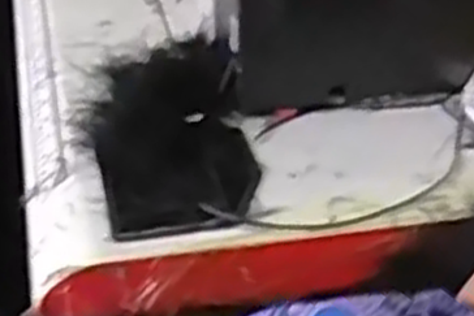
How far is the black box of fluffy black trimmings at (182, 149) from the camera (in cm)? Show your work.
Edge pixels: (151, 49), (197, 231)
Physical size: about 12.2 cm
Apparent size = sqrt((197 - 151)^2 + (231 - 49)^2) = 188 px
Focal length: about 990 px
Depth = focal length * physical size / apparent size = 990 * 12.2 / 188 = 64.2 cm
